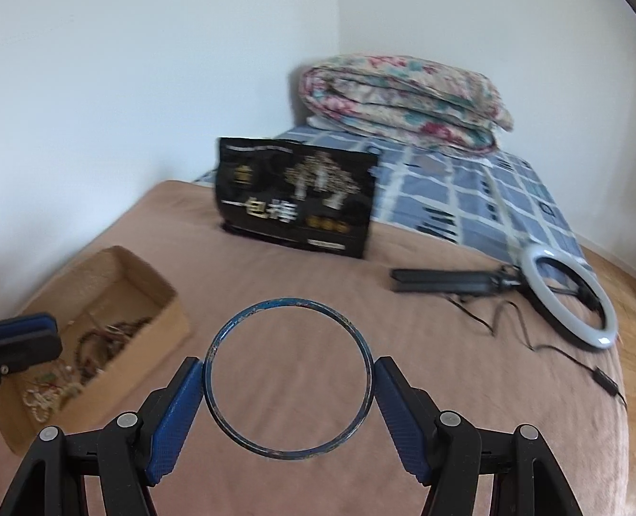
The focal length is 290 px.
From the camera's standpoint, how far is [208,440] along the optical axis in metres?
0.209

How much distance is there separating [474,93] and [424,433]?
3.194ft

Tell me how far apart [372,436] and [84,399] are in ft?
0.862

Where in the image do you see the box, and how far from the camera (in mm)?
[143,277], 319 mm

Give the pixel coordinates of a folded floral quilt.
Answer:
(404, 97)

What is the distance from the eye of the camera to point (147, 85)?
446 mm

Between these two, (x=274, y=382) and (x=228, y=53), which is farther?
(x=228, y=53)

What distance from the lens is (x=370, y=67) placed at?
801 mm

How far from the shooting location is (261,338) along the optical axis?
0.305 metres

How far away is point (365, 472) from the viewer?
0.647 feet

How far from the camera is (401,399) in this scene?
8.4 centimetres

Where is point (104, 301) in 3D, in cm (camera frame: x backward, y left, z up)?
(-31.4, 28.4, -5.3)

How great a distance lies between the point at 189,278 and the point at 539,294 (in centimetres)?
51.0

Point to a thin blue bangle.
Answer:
(290,304)

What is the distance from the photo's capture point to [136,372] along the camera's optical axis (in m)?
0.236

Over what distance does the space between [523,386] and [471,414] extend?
0.090 metres

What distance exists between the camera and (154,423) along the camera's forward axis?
0.063 m

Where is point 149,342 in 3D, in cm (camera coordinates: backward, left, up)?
(-23.9, 16.0, -7.9)

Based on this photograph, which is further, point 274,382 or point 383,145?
point 383,145

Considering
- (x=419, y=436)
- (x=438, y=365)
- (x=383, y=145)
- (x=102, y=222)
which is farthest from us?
(x=383, y=145)
